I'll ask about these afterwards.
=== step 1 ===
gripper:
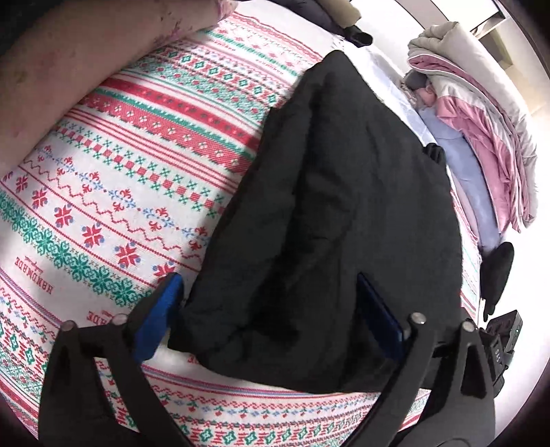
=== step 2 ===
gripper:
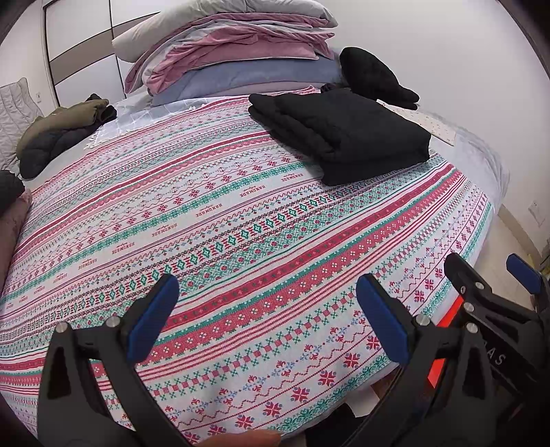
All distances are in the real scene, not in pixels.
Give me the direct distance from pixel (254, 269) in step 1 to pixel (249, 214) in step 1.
About 3.6 centimeters.
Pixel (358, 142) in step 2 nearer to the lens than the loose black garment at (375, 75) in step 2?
Yes.
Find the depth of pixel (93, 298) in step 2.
About 19.9 centimeters.
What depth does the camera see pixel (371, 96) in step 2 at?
About 64.5 centimeters.
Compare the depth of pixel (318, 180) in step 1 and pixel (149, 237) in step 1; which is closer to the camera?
Pixel (149, 237) in step 1.
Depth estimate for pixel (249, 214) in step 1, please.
About 13.7 centimeters.
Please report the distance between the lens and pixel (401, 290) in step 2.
About 22.5 centimeters.
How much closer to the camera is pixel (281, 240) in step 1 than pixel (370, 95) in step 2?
50.2 centimeters.
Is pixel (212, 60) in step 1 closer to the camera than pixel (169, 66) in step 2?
Yes.
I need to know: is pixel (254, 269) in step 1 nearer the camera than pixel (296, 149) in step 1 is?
Yes.
